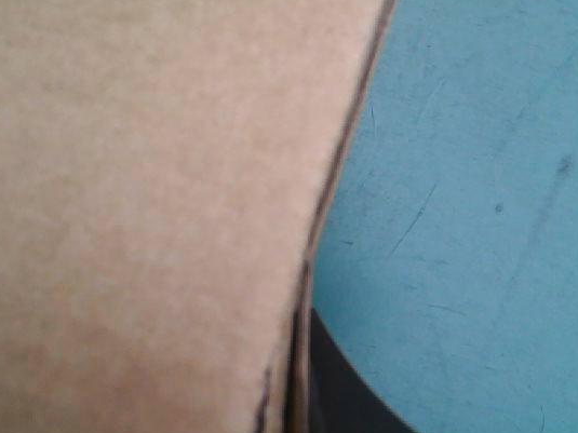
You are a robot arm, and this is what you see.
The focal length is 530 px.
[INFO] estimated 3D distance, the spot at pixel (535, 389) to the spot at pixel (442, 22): 6.9 in
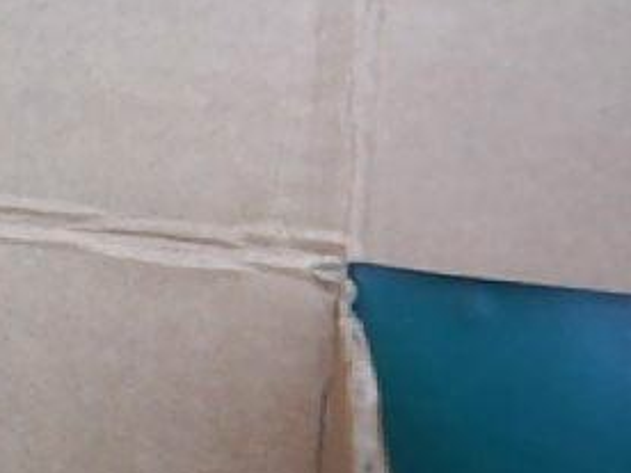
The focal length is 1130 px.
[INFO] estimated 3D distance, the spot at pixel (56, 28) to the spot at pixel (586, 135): 2.8 in
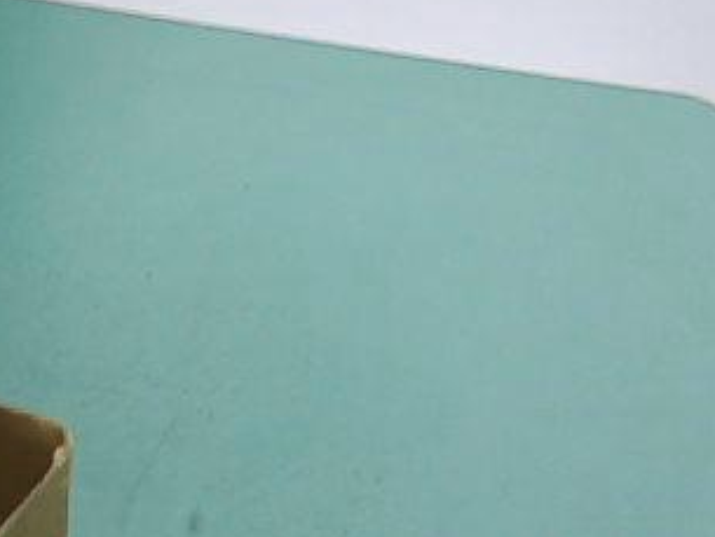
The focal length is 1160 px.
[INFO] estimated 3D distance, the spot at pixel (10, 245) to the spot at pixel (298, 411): 6.8 in
